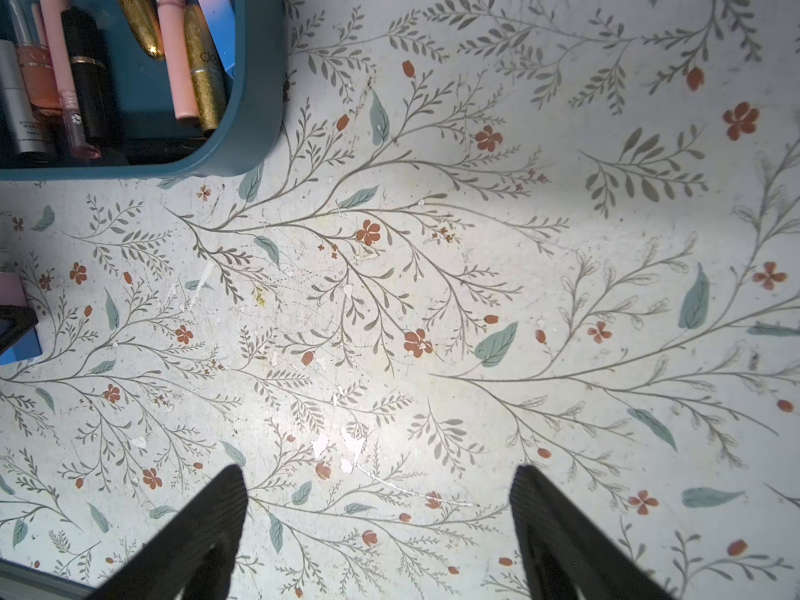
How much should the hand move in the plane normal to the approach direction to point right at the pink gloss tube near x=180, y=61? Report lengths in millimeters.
131 mm left, 116 mm up.
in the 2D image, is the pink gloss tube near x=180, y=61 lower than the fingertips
No.
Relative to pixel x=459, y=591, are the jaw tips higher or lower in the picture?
Higher.
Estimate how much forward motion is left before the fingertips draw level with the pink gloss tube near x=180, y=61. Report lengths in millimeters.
189 mm.
